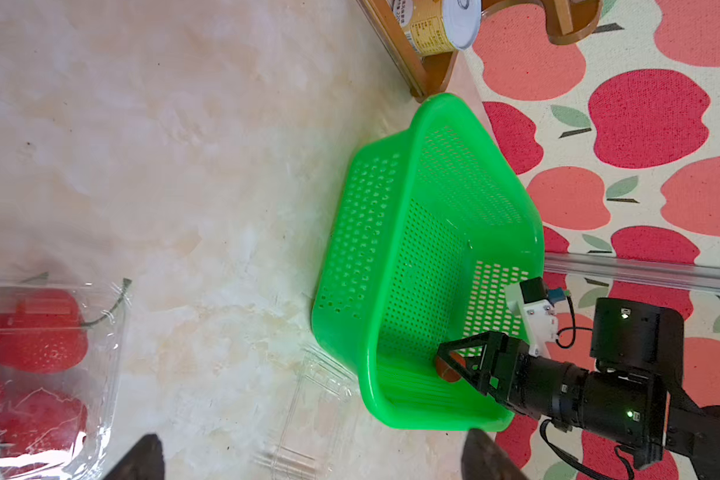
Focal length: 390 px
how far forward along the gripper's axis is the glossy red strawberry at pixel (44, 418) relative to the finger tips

In the pointing direction, the distance still to close between the jaws and the glossy red strawberry at pixel (44, 418) is 6.8 cm.

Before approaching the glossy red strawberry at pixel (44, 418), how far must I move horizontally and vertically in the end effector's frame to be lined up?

The in-plane displacement from the gripper axis to the glossy red strawberry at pixel (44, 418) amounts to 12.8 cm left and 7.4 cm down.

